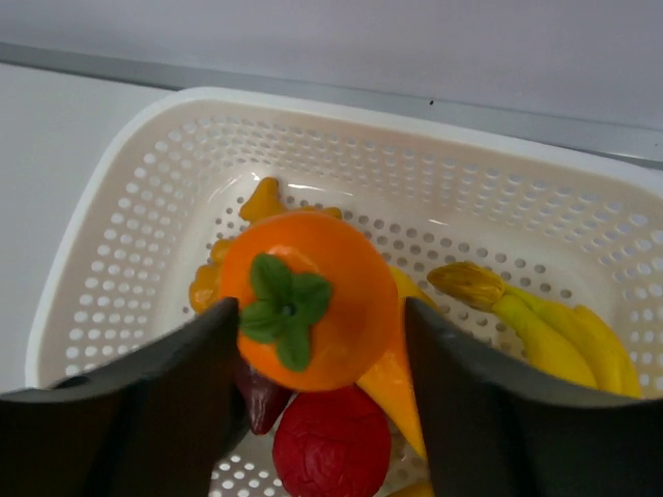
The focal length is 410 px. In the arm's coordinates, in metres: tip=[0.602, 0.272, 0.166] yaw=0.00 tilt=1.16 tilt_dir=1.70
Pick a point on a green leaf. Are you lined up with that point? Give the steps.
Green leaf: at (312, 290)
Spot straight below the gripper: (321, 306)
Gap right in the image ≈ -0.001 m
Gap up in the image ≈ 0.005 m
Image right, in the arm's axes = (cos(yaw), sin(yaw)) = (cos(0.00), sin(0.00)) = (1.000, 0.000)
Image up, in the arm's axes = (-sin(yaw), cos(yaw)) = (0.000, 1.000)
Move = gap right * image right + gap up * image up = -0.001 * (1.000, 0.000) + 0.005 * (0.000, 1.000) = (-0.001, 0.005) m
Target = tip + move = (0.602, 0.272) + (-0.001, 0.005) = (0.601, 0.277) m
Length of the move = sqrt((-0.001)^2 + 0.005^2) = 0.005 m
Lined up (within 0.02 m)? 0.005 < 0.02, so yes
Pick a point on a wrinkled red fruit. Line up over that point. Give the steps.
Wrinkled red fruit: at (333, 440)
Spot straight below the gripper: (321, 306)
Gap right in the image ≈ -0.016 m (as if seen from straight overhead; perspective puts the point's pixel right of the landing spot)
Gap up in the image ≈ -0.059 m
Image right, in the arm's axes = (cos(yaw), sin(yaw)) = (cos(0.00), sin(0.00)) = (1.000, 0.000)
Image up, in the arm's axes = (-sin(yaw), cos(yaw)) = (0.000, 1.000)
Move = gap right * image right + gap up * image up = -0.016 * (1.000, 0.000) + (-0.059) * (0.000, 1.000) = (-0.016, -0.059) m
Target = tip + move = (0.602, 0.272) + (-0.016, -0.059) = (0.586, 0.213) m
Length of the move = sqrt((-0.016)^2 + (-0.059)^2) = 0.061 m
Already lined up (within 0.02 m)? 0.061 >= 0.02, so no
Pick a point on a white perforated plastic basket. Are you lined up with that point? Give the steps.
White perforated plastic basket: at (563, 222)
Spot straight below the gripper: (321, 306)
Gap right in the image ≈ 0.112 m
Gap up in the image ≈ 0.056 m
Image right, in the arm's axes = (cos(yaw), sin(yaw)) = (cos(0.00), sin(0.00)) = (1.000, 0.000)
Image up, in the arm's axes = (-sin(yaw), cos(yaw)) = (0.000, 1.000)
Move = gap right * image right + gap up * image up = 0.112 * (1.000, 0.000) + 0.056 * (0.000, 1.000) = (0.112, 0.056) m
Target = tip + move = (0.602, 0.272) + (0.112, 0.056) = (0.714, 0.328) m
Length of the move = sqrt(0.112^2 + 0.056^2) = 0.125 m
Lined up (within 0.02 m)? 0.125 >= 0.02, so no
